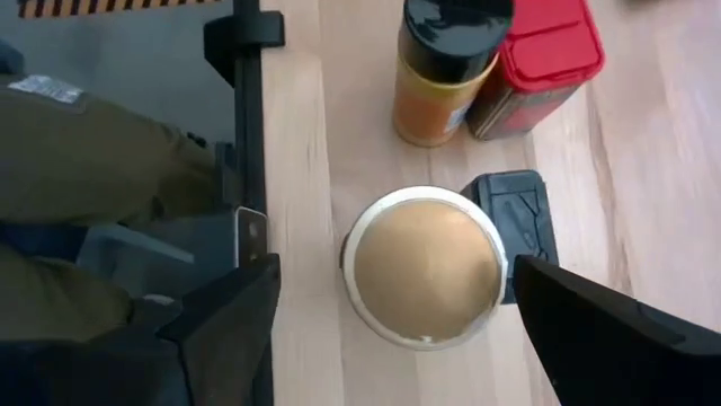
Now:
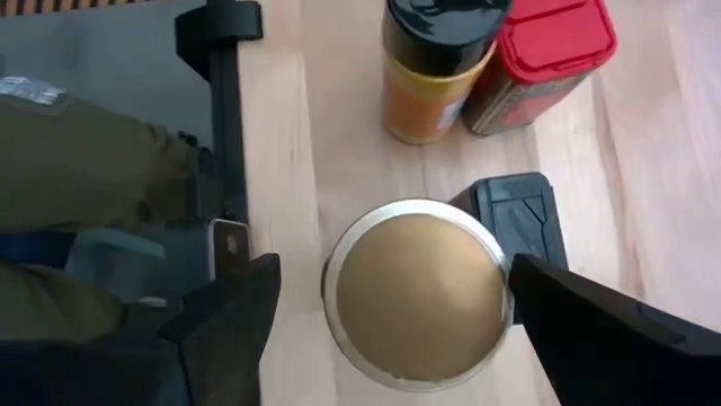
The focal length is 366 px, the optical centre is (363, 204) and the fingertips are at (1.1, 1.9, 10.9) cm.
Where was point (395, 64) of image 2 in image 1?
[408, 71]
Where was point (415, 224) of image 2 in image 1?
[423, 208]
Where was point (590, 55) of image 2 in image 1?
[581, 69]
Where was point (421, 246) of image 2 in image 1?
[428, 228]
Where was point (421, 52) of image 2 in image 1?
[432, 61]
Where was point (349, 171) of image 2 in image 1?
[361, 169]
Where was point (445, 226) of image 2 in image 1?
[449, 210]
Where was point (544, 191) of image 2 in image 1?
[538, 186]
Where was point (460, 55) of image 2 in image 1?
[467, 65]
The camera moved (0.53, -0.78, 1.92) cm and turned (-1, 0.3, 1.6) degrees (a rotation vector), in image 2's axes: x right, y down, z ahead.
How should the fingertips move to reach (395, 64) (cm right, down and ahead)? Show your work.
Match in image 1: (408, 71)
Lens distortion: small
With the camera's turn undone = (408, 71) rotated by (1, -0.3, -1.6) degrees = (403, 63)
Shift in x = 403 - 395 = 8 px, too small to triangulate
Estimated depth ≈ 14.7 cm
Right of the camera = (x - centre x) * depth / focal length = (395 - 363) * 14.7 / 366 = 1.3 cm
Down from the camera = (y - centre y) * depth / focal length = (64 - 204) * 14.7 / 366 = -5.6 cm
Offset = (right, down, depth) - fingertips = (1.3, -5.6, 14.7) - (1.1, 1.9, 10.9) = (0.2, -7.5, 3.8) cm
Is that point where the fingertips would close? no
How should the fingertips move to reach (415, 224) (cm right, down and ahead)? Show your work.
Match in image 1: (423, 208)
Lens distortion: small
With the camera's turn undone = (423, 208) rotated by (1, -0.3, -1.6) degrees = (421, 200)
Shift in y = 200 - 224 = -24 px
Pixels from centre = 200 - 204 = -4 px
Depth = (focal length * move down - pixels from centre * move ahead) / shift = (366 * (-0.78) - (-4) * 1.92) / (-24) = (-285.48 - (-7.68)) / (-24) = -277.8 / (-24) = 11.6 cm
Right of the camera = (x - centre x) * depth / focal length = (415 - 363) * 11.6 / 366 = 1.6 cm
Down from the camera = (y - centre y) * depth / focal length = (224 - 204) * 11.6 / 366 = 0.6 cm
Offset = (right, down, depth) - fingertips = (1.6, 0.6, 11.6) - (1.1, 1.9, 10.9) = (0.5, -1.3, 0.7) cm
Is that point where the fingertips would close? maybe
